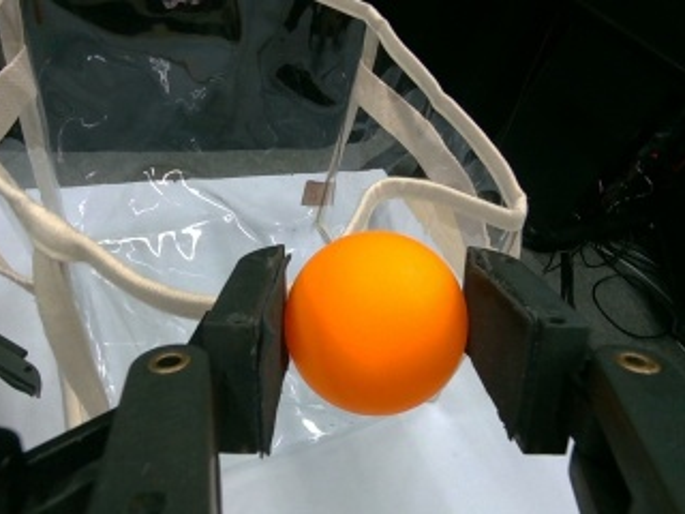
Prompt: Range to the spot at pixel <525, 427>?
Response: 7.8 centimeters

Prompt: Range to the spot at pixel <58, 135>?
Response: 32.5 centimeters

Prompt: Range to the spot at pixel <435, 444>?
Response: 33.9 centimeters

